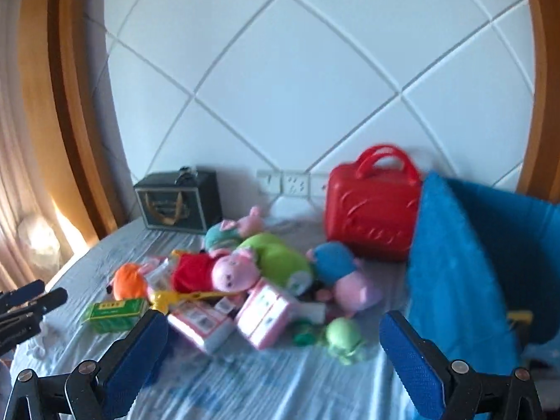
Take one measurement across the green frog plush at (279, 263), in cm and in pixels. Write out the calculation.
Physical size: about 19.2 cm
Endpoints: (245, 239), (311, 285)
Size in the image = sqrt((311 - 245)^2 + (285 - 239)^2) = 80 px
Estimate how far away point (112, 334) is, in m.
0.499
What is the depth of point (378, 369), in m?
0.413
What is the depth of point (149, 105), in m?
0.710
